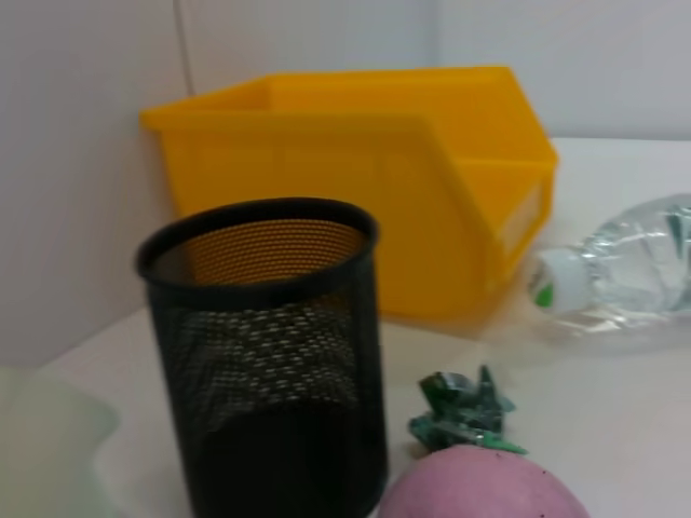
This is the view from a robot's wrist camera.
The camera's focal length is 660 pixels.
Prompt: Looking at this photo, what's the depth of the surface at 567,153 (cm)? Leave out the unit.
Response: 66.2

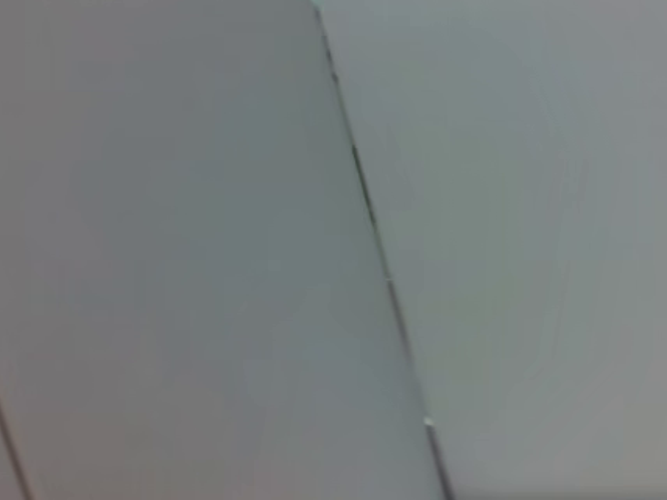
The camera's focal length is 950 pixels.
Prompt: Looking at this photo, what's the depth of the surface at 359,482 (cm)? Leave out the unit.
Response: 73.4

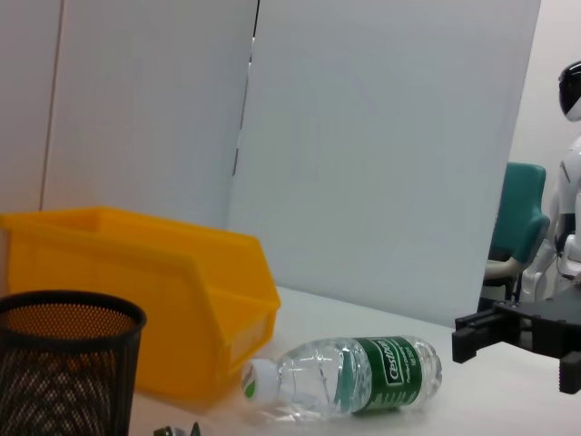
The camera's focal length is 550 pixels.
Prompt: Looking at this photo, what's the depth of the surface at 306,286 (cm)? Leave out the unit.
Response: 87.2

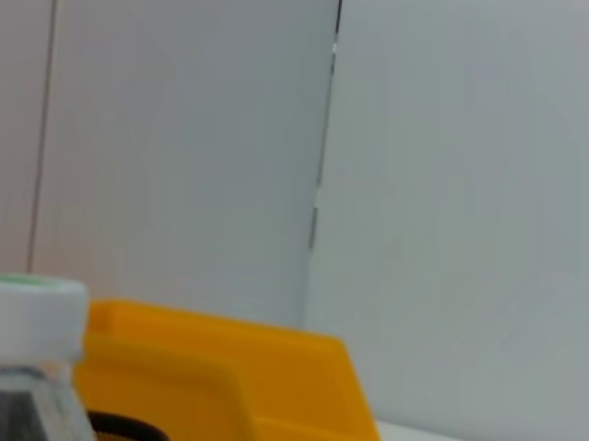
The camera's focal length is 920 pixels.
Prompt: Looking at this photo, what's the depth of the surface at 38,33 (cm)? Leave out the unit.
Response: 56.6

